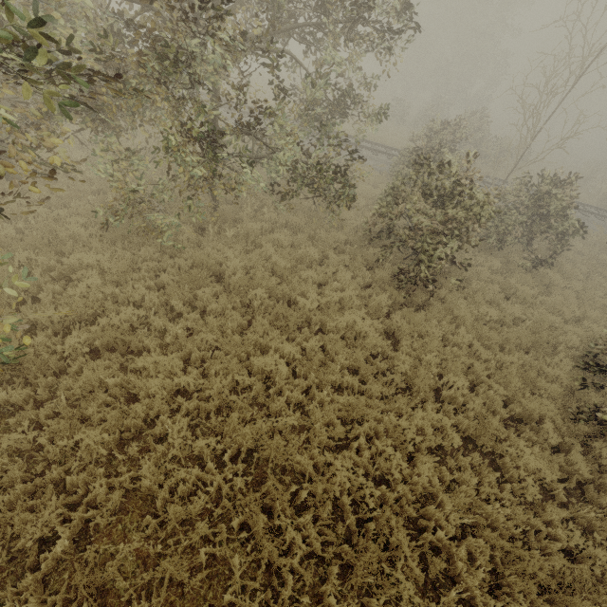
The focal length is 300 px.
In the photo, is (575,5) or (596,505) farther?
(575,5)

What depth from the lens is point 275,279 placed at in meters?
7.84

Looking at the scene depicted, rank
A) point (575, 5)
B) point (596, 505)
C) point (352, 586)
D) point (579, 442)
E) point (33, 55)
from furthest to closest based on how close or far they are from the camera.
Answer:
point (575, 5) > point (579, 442) > point (596, 505) > point (352, 586) > point (33, 55)

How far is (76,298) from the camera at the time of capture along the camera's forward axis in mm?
6004

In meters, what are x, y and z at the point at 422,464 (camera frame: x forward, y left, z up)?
(5.47, -2.14, -2.90)

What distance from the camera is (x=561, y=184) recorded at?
10.8 meters

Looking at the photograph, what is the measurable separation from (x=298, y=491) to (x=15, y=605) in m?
3.52

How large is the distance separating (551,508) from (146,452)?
23.2 ft

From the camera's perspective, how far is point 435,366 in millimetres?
7000

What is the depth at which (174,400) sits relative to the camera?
5.58 m

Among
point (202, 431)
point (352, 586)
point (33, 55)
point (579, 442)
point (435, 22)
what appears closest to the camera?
point (33, 55)

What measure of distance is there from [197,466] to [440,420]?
15.1 ft

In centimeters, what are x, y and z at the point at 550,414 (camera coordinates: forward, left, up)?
(654, -532, -240)

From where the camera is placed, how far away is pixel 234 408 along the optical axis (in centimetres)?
550

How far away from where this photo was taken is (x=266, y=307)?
7719 mm

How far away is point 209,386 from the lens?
5.43 m

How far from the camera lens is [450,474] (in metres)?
5.60

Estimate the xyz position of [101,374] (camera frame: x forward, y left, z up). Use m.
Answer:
(5.27, 3.52, -1.23)

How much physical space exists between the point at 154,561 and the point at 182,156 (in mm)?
6340

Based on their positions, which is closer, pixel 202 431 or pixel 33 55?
pixel 33 55

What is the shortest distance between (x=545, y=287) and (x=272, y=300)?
32.6 ft

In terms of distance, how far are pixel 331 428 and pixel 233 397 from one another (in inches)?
72.5

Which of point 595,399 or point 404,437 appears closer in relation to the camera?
point 404,437
